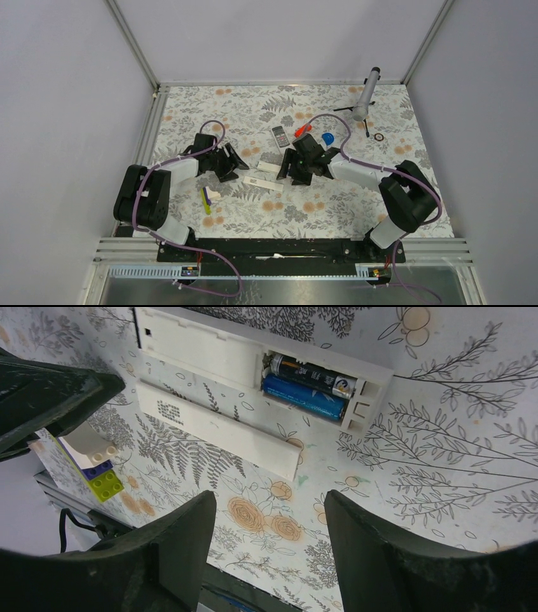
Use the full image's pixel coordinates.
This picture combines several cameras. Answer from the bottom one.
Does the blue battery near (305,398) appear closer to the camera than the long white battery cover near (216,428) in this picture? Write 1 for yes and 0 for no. 1
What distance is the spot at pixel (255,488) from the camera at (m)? 0.224 m
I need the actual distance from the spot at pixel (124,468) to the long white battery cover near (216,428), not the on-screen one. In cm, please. 19.2 cm
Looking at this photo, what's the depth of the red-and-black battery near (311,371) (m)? 0.126 m
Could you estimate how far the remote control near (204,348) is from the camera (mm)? 148 mm
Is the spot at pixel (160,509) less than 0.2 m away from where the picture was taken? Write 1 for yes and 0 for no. 0
